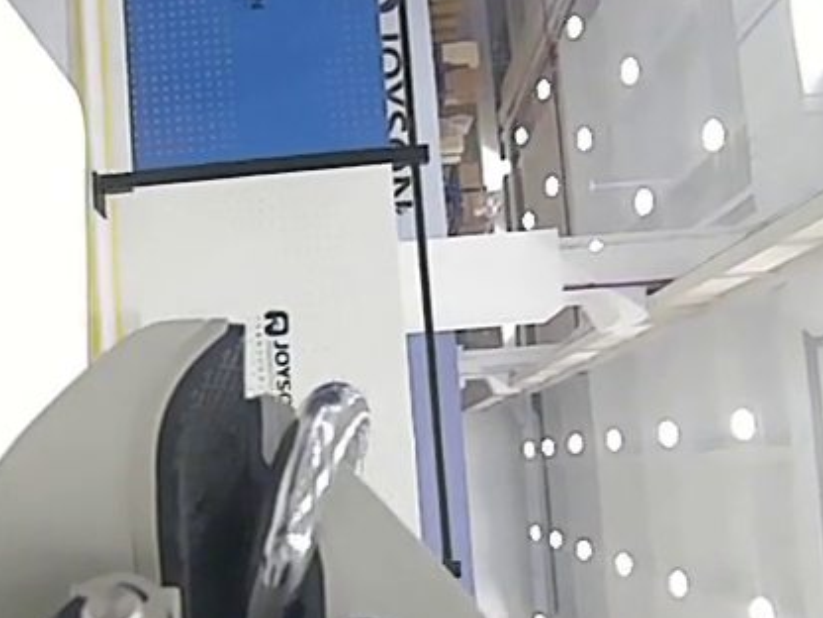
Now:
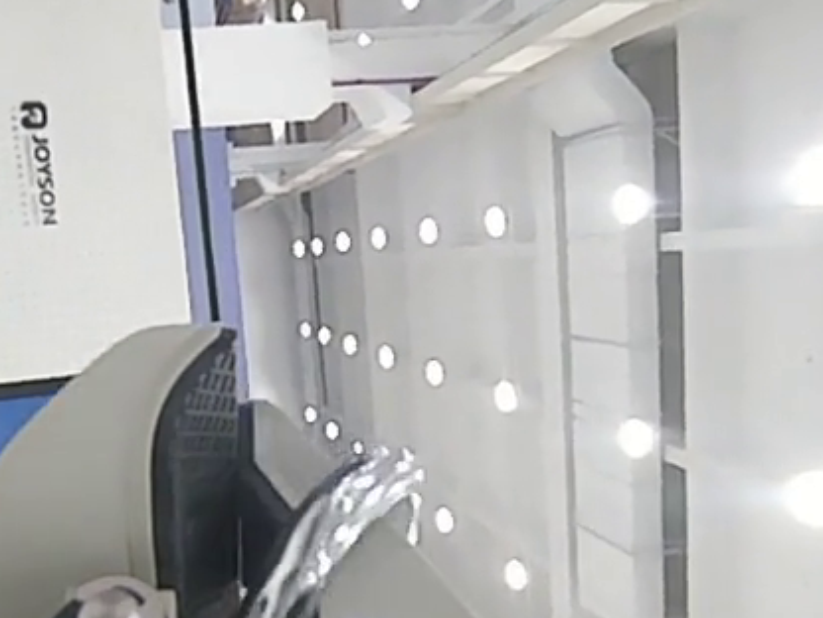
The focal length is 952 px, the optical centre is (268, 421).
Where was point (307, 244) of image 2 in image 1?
[538, 445]
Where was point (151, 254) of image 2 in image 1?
[382, 454]
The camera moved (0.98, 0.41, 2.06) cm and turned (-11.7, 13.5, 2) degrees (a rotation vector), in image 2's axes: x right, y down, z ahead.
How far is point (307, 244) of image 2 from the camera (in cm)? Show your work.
Same point in image 1: (538, 445)
Lens distortion: small
With the camera's turn undone = (538, 445) rotated by (11.7, -13.5, -2) degrees = (306, 245)
Shift in x = 306 - 307 = -1 px, too small to triangulate
Depth by eye: about 963.8 cm
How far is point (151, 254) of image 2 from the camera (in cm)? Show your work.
Same point in image 1: (382, 454)
Lens distortion: small
With the camera's turn undone = (382, 454) rotated by (11.7, -13.5, -2) degrees = (154, 257)
Shift in x = 154 - 151 = 3 px, too small to triangulate
Depth by eye: about 305.7 cm
